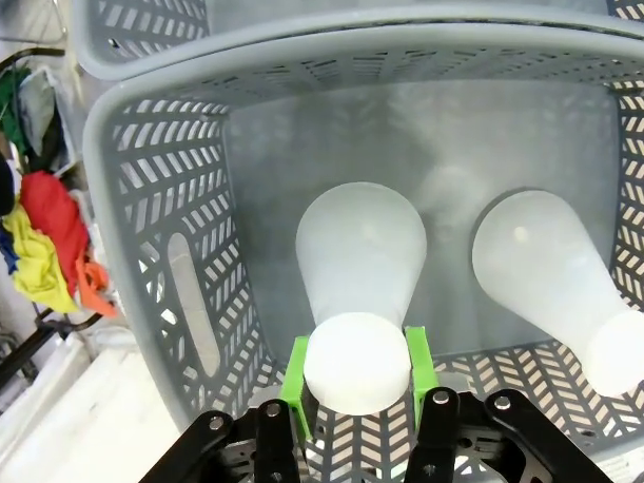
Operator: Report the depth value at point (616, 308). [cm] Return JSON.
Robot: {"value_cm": 12.8}
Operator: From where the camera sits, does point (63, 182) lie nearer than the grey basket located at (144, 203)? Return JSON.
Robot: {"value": false}
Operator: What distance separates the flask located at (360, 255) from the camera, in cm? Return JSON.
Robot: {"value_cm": 18.0}
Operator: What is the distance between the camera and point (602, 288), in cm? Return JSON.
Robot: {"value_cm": 14.5}
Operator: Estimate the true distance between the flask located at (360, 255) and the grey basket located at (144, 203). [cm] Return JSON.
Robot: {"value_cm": 10.2}
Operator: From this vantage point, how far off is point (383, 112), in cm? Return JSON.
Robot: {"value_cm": 22.6}
